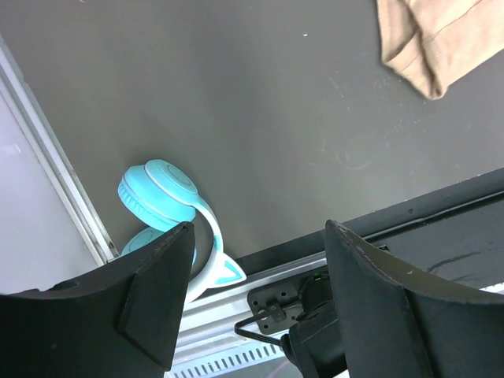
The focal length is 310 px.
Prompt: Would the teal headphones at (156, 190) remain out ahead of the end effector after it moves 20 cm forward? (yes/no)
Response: No.

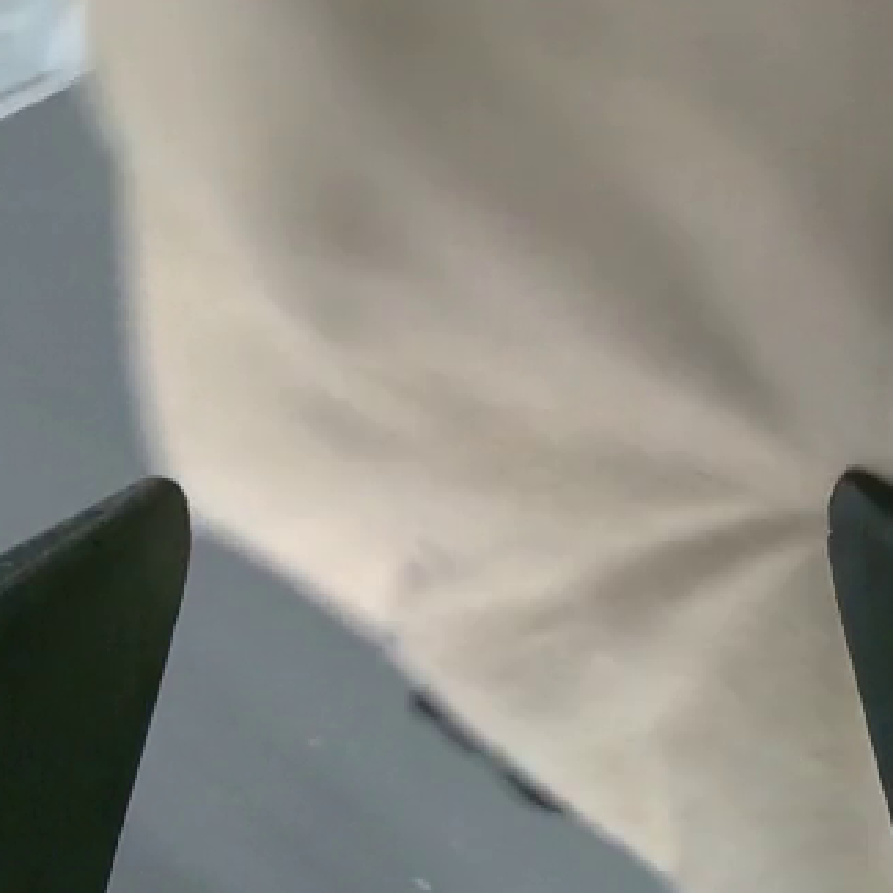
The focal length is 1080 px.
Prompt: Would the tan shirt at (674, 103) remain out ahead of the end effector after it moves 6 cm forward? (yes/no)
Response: No.

